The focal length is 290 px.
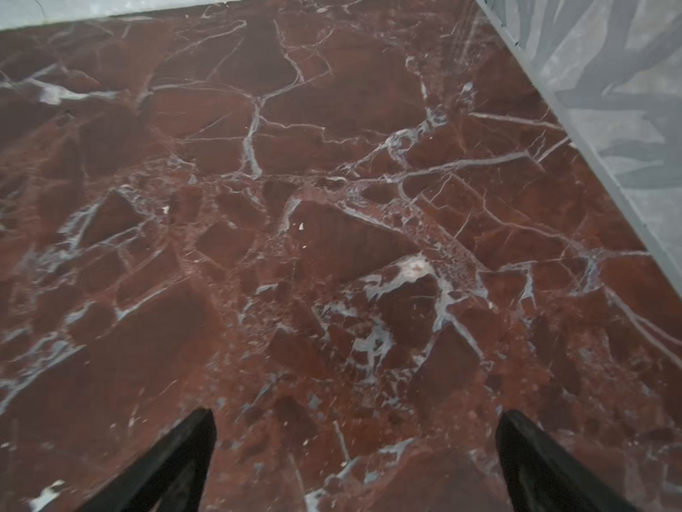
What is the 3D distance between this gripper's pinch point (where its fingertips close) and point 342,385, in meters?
0.081

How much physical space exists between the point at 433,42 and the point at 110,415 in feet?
1.289

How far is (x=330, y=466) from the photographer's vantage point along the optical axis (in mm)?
157

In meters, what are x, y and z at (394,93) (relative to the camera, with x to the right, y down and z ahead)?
(0.051, -0.142, 0.269)

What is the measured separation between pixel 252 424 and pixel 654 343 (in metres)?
0.259

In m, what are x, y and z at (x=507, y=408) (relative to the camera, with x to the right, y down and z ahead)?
(0.099, 0.084, 0.166)

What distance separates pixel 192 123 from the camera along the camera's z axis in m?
0.256

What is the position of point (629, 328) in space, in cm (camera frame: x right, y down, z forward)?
(19.2, 4.5, 18.2)

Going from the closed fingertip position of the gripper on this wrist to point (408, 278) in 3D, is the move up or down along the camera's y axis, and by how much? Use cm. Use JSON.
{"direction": "up", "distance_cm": 3.7}

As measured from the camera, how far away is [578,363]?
0.174 meters

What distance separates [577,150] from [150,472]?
33.0cm

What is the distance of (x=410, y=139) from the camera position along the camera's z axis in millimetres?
247

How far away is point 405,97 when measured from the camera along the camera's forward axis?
26.7 cm

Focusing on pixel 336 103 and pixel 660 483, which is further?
pixel 336 103

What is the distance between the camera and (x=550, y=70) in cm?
32.5

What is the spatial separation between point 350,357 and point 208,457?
0.097 meters

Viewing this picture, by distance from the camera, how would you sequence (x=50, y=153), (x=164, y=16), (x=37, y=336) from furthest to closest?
(x=164, y=16)
(x=50, y=153)
(x=37, y=336)

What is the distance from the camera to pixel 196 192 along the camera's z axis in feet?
0.750

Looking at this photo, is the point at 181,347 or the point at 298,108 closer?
the point at 181,347

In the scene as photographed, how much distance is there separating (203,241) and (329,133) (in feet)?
0.431

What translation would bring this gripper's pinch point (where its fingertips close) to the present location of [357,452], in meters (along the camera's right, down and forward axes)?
(0.004, 0.051, 0.065)

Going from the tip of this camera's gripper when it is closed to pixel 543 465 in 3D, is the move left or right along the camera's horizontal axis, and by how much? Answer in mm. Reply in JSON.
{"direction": "right", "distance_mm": 46}

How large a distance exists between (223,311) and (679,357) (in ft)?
0.974

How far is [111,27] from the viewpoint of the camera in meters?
0.308

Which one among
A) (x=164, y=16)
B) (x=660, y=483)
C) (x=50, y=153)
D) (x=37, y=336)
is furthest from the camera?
(x=164, y=16)

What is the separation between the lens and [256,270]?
20.2 centimetres

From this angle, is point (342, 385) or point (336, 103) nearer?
point (342, 385)
